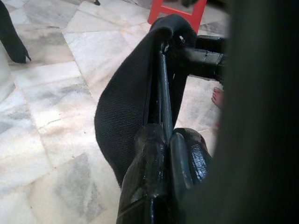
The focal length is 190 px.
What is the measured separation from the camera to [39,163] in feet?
2.482

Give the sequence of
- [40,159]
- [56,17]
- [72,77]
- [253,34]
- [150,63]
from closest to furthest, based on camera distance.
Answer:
[253,34] → [150,63] → [40,159] → [72,77] → [56,17]

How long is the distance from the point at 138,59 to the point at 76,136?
78.1cm

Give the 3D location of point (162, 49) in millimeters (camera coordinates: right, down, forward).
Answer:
(8, -43, 130)

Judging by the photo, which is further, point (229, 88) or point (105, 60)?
point (105, 60)

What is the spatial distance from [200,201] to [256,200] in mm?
16

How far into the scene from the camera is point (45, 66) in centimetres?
96.6

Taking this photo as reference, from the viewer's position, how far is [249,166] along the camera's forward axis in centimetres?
5.6

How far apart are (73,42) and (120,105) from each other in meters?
1.098

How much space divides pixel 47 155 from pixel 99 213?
12.31 inches

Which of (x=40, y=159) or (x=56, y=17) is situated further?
(x=56, y=17)

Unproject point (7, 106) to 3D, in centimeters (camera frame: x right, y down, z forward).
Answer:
(-64.5, -2.8, 84.5)

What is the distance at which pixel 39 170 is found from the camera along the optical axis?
29.37 inches

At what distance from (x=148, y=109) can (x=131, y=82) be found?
0.025 m

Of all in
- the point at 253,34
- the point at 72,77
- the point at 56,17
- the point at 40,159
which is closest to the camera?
the point at 253,34

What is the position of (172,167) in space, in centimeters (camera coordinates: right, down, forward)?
(0.7, 2.0, 6.8)

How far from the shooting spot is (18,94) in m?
0.877

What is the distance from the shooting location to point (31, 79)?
92.3 centimetres

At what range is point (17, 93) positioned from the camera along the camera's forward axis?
2.885 ft

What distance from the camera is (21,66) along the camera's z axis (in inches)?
37.16

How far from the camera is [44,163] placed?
2.489 ft

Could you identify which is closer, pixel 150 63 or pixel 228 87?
pixel 228 87

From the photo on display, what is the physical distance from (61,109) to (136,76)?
85.3 cm
